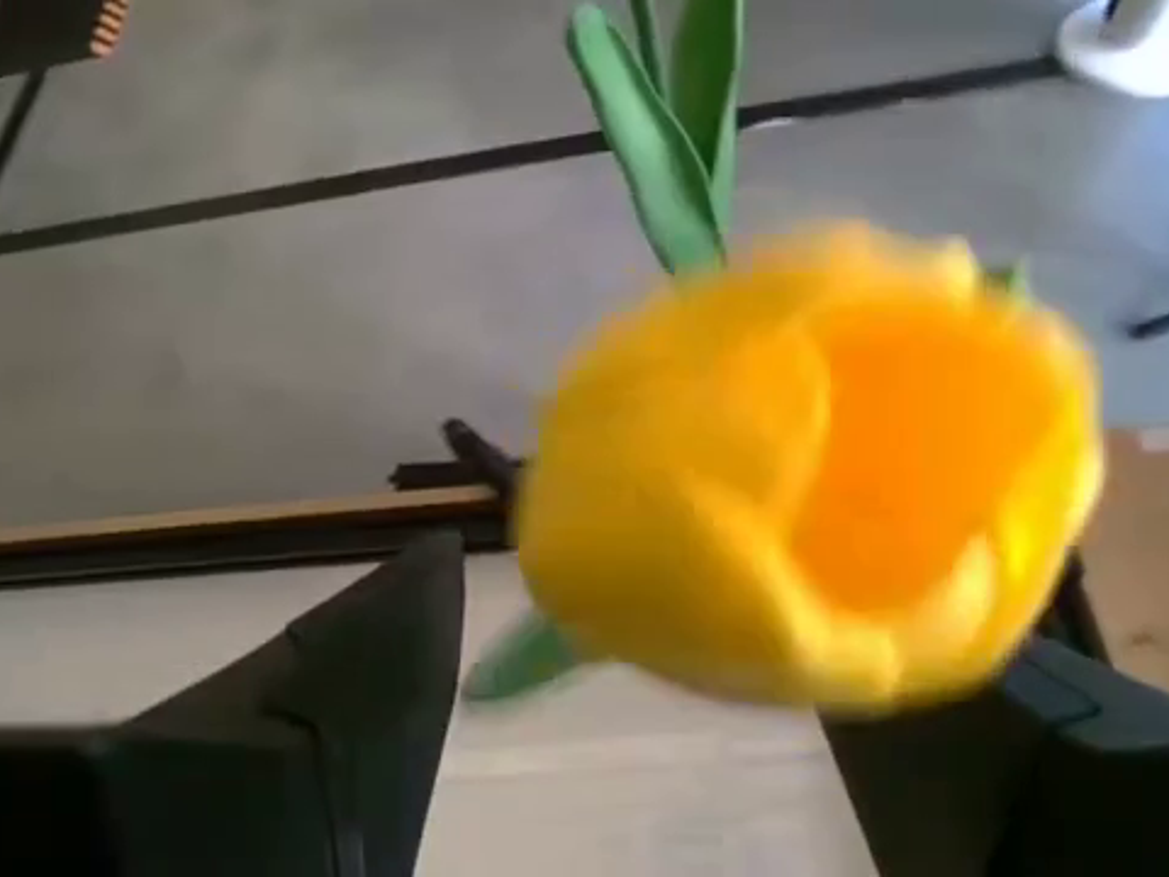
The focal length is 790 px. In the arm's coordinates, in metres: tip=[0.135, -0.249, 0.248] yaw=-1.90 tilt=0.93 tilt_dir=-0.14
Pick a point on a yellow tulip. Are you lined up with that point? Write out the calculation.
Yellow tulip: pixel (809, 488)
Spot straight below the gripper: (726, 787)
Error right in the picture ≈ 0.020 m
Error up in the picture ≈ -0.014 m, after correcting for the viewing angle (in raw pixels, the point is above the landing spot)
Picture right, in the arm's axes = (cos(yaw), sin(yaw)) = (cos(-1.90), sin(-1.90)) = (-0.323, -0.946)
Picture up, in the arm's axes = (-sin(yaw), cos(yaw)) = (0.946, -0.323)
Move = error right * picture right + error up * picture up = 0.020 * (-0.323, -0.946) + (-0.014) * (0.946, -0.323) = (-0.020, -0.014) m
Goal = tip + move = (0.135, -0.249) + (-0.020, -0.014) = (0.115, -0.263) m
Distance to move = sqrt((-0.020)^2 + (-0.014)^2) = 0.024 m
Lined up (within 0.02 m)? 0.024 >= 0.02, so no
